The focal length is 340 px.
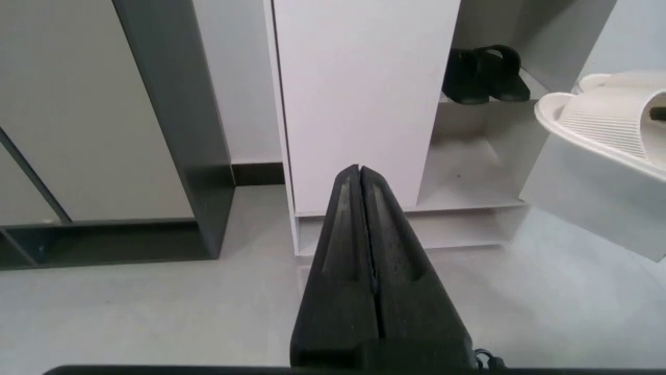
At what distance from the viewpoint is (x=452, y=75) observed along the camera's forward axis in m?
0.506

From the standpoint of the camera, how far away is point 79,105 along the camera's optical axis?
408mm

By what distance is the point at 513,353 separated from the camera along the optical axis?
19.85 inches

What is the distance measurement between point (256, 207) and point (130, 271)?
25.7 centimetres

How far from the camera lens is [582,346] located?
1.686 ft

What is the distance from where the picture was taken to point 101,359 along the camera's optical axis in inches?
19.71

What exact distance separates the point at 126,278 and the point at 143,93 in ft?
1.163

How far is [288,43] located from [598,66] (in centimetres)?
38.0

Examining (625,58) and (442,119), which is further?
(442,119)

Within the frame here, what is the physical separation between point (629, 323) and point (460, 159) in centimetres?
37.8

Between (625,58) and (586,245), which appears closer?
(625,58)

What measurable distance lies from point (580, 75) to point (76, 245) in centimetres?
83.9

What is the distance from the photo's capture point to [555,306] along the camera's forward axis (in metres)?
0.555

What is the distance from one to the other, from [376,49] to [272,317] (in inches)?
16.63

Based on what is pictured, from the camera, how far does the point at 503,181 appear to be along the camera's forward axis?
0.596 meters

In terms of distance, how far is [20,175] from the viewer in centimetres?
46.5

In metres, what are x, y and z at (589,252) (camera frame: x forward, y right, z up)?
(0.626, 0.488, -0.114)

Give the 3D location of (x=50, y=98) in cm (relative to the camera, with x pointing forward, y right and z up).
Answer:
(39.9, -33.9, 11.3)

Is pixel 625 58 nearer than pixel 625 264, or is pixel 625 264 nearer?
pixel 625 58

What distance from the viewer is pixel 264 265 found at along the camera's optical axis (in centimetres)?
60.9

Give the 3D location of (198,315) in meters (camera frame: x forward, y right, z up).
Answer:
(0.542, -0.217, -0.199)
